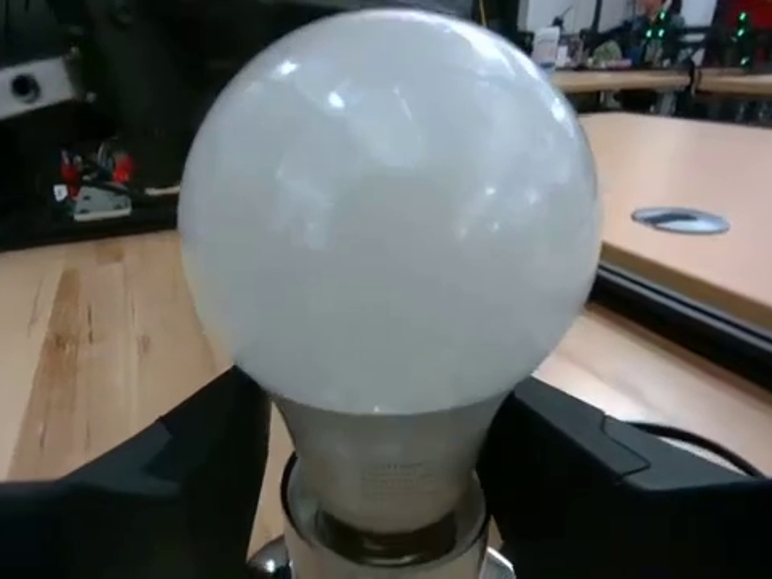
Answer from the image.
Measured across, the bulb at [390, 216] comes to 0.053 m.
